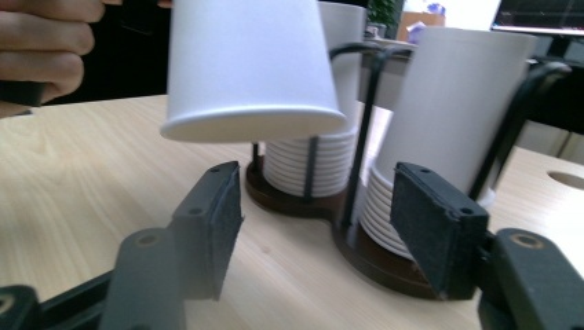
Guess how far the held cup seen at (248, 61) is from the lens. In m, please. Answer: about 0.098 m
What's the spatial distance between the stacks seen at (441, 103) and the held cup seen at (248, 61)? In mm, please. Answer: about 109 mm
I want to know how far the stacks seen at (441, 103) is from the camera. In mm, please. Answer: about 155 mm
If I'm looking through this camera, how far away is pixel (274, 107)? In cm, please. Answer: about 9.5 cm
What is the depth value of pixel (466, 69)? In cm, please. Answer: about 14.6 cm
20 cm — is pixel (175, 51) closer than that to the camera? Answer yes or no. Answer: yes
